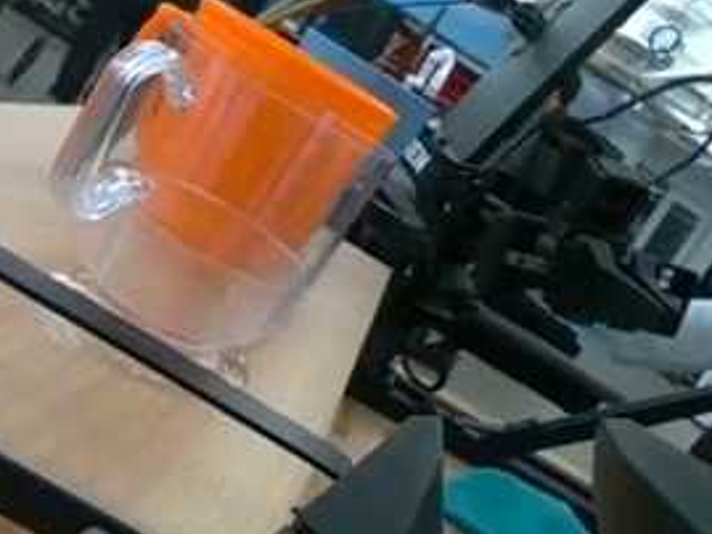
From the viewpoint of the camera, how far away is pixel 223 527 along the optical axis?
0.642 ft

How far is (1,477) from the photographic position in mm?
176

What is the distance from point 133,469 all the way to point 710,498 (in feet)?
0.485

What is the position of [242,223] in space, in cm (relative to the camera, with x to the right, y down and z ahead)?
(-4.0, -1.5, 31.4)

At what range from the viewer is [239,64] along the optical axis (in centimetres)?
30.1

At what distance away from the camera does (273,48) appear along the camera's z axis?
12.04 inches

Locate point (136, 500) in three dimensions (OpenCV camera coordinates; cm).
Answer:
(-4.6, 5.0, 18.6)

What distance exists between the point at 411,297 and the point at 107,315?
50.3 cm

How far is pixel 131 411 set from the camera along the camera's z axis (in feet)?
0.724

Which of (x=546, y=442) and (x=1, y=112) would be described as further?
(x=546, y=442)

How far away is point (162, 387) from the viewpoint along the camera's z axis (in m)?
0.243

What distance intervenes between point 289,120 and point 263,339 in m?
0.081

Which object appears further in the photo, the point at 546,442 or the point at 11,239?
the point at 546,442

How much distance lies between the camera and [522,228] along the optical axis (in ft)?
1.987

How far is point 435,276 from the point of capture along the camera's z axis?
73.3 centimetres

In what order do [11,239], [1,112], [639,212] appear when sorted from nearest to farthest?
1. [11,239]
2. [1,112]
3. [639,212]

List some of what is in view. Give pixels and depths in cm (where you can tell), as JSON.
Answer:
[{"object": "orange cup", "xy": [263, 122], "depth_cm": 30.4}, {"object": "clear cup", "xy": [186, 255]}]
